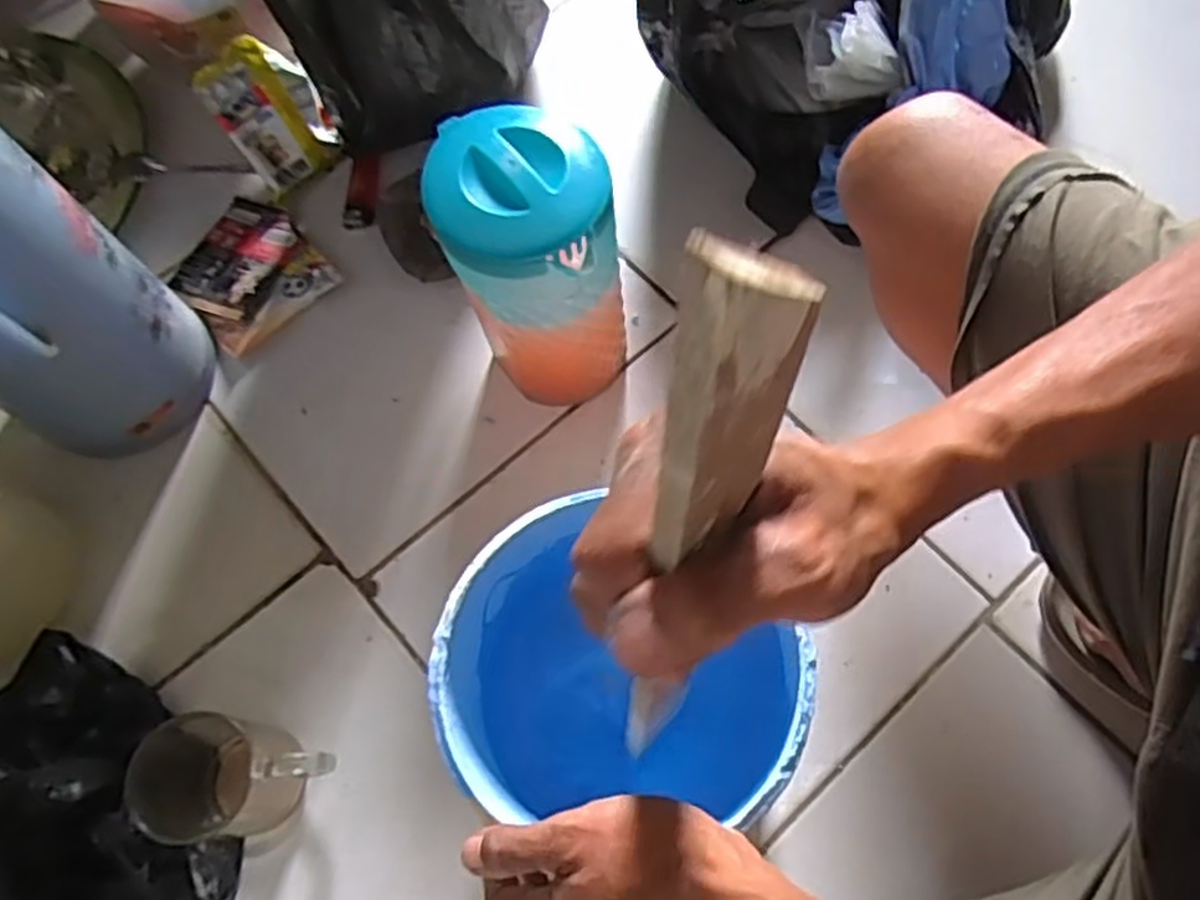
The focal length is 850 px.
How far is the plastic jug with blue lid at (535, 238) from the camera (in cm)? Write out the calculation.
Edges: (510, 106), (539, 405)
Real size ≈ 19.8 cm
Size in the image = √((539 - 510)² + (405 - 106)²) = 300 px
Distance = focal length · real size / size in the image = 850 · 19.8 / 300 = 56.1 cm
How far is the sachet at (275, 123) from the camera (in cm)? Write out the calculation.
Edges: (227, 45), (320, 174)
Real size ≈ 12.5 cm
Size in the image = √((320 - 227)² + (174 - 45)²) = 159 px
Distance = focal length · real size / size in the image = 850 · 12.5 / 159 = 66.8 cm
